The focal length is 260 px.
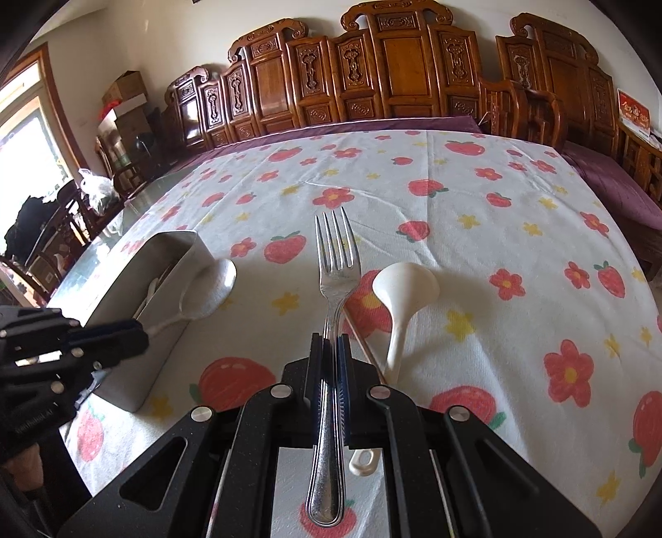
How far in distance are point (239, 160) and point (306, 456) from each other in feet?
2.18

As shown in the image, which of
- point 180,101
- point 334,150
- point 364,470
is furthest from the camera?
point 180,101

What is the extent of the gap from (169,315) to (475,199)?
1.217ft

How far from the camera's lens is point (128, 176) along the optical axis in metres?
1.28

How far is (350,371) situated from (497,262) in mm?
192

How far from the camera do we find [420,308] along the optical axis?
181 mm

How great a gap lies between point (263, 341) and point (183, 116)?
195.7 centimetres

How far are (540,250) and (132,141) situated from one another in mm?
2248

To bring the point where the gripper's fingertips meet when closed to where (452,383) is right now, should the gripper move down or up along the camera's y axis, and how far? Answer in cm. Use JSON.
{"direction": "down", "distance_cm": 3.3}

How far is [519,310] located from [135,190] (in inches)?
79.32

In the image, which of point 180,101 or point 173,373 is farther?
point 180,101

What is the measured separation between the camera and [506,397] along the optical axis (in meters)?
0.13

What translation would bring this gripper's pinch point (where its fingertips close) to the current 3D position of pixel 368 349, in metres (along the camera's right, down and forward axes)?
(0.028, 0.014, 0.051)

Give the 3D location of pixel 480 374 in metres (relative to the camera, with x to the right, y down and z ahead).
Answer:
(0.104, 0.065, 0.144)

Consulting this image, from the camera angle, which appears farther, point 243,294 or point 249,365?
point 243,294

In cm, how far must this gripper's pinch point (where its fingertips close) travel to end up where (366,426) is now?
6.2

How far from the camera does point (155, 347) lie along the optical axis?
196 mm

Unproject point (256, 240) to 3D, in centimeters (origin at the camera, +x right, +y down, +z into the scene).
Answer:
(-9.1, -4.8, 30.7)

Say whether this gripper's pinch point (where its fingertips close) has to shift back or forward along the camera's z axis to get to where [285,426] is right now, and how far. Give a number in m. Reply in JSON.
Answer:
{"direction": "back", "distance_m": 0.061}

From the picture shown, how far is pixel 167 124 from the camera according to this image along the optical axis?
1411 mm

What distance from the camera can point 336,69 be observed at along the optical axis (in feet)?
3.00

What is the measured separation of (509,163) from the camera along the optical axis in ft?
1.06

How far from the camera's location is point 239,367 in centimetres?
19.2

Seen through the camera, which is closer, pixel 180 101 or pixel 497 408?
pixel 497 408

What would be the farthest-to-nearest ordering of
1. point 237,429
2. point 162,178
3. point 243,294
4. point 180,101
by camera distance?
point 180,101 → point 162,178 → point 243,294 → point 237,429

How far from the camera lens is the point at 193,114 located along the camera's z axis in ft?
4.29

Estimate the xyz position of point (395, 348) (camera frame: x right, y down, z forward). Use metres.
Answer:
(0.045, 0.048, 0.167)
